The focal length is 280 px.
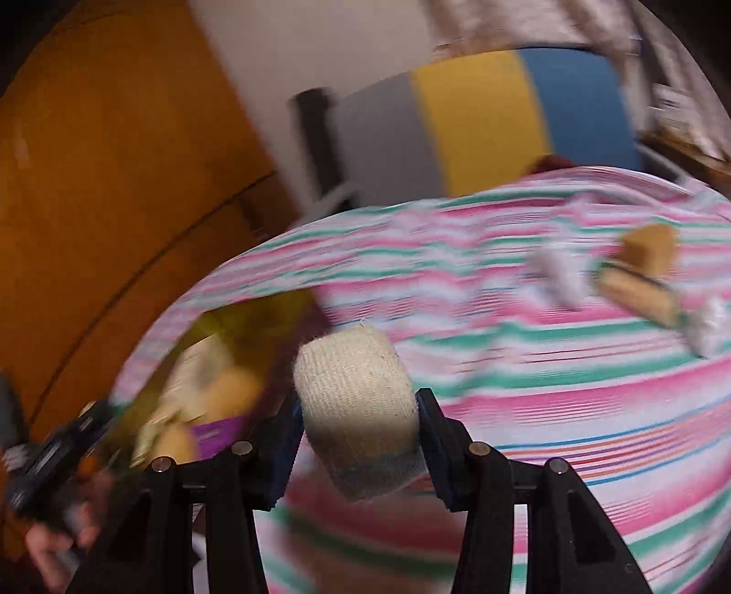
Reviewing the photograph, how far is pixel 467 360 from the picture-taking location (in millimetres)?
215

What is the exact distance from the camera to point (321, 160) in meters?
1.07

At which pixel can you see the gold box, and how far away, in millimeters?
(238, 329), 429 millimeters

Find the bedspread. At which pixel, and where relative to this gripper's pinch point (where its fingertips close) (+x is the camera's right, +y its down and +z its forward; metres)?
[548,389], offset (0.135, 0.014, 0.034)

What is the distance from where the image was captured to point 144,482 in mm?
51

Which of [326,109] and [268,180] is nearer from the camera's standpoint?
[326,109]

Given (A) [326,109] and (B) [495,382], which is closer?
(B) [495,382]

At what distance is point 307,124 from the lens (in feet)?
3.24

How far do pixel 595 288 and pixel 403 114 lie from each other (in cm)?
88.0

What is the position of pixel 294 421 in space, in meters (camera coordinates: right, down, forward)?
(-0.023, 0.036, 0.094)

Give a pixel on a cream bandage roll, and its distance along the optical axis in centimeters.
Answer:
(357, 398), 9.8 centimeters

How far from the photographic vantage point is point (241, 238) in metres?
1.16

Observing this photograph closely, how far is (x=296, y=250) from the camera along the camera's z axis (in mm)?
574

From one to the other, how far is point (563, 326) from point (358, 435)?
20.6 cm

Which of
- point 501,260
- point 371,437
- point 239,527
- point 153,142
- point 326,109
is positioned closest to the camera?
point 239,527

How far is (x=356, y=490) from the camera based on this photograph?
0.11 metres

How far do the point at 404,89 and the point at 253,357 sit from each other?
0.96 metres

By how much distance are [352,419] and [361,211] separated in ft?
1.69

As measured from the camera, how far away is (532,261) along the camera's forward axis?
0.24 metres

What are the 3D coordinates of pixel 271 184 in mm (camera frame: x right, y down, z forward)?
(-458, -705, 1294)
